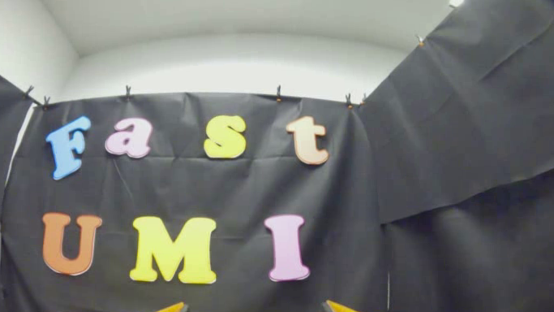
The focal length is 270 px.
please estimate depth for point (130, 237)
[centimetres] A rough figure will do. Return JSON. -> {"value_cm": 92}
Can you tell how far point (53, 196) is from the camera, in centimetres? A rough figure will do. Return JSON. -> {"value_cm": 88}
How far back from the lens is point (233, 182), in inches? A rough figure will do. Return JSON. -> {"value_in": 46}
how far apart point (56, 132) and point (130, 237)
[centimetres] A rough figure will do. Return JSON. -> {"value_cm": 85}
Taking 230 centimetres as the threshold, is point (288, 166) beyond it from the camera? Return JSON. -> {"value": false}
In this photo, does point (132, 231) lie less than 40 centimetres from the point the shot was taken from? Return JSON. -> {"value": false}
